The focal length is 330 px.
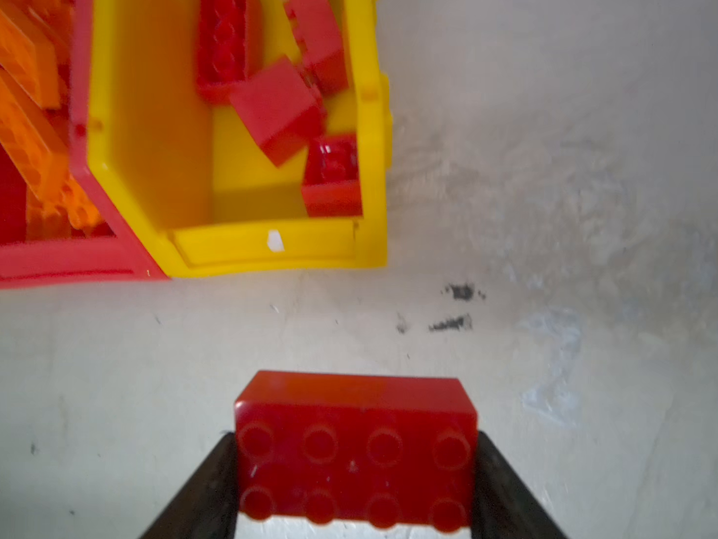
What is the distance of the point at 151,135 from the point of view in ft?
0.51

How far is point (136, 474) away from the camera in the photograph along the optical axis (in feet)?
0.67

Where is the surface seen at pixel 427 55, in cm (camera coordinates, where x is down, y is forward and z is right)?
(-12.1, 20.3, 4.1)

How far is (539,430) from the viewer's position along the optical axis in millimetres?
179

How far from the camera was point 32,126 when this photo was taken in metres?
0.17

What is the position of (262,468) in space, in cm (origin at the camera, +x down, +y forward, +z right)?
(4.9, 8.5, -2.5)

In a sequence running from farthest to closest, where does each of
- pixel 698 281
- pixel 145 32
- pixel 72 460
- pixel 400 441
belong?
1. pixel 72 460
2. pixel 698 281
3. pixel 145 32
4. pixel 400 441

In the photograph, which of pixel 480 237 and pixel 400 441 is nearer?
pixel 400 441

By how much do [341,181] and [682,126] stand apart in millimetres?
186

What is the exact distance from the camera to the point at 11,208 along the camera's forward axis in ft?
0.65

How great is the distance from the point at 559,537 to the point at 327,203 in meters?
0.14

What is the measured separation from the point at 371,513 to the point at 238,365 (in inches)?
5.53

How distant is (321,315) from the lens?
198mm

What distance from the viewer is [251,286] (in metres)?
0.20

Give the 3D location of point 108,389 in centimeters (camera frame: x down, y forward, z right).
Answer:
(7.3, 21.0, -16.4)

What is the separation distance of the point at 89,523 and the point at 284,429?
22.4cm

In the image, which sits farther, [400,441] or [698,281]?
[698,281]

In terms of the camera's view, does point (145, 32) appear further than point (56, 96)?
No

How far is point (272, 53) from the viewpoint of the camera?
0.21 metres

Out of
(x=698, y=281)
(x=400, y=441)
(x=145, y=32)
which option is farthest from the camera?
(x=698, y=281)

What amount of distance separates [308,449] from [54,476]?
0.24 m

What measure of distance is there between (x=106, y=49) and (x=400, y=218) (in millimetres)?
155

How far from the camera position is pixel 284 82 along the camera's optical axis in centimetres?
17.4
